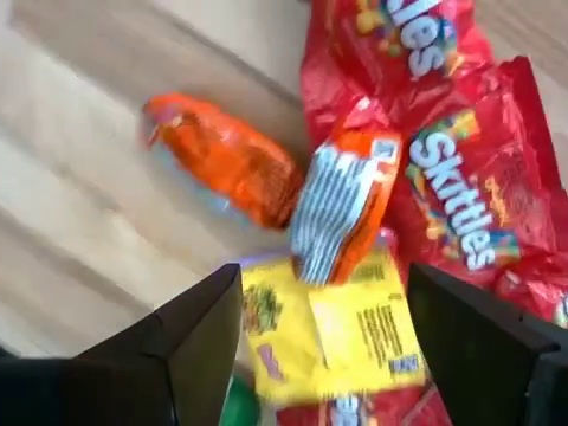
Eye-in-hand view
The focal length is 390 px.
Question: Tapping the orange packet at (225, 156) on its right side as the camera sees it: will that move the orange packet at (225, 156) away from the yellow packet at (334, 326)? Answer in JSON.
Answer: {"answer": "yes"}

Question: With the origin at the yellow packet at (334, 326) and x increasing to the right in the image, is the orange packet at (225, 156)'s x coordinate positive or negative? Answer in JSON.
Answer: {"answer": "negative"}

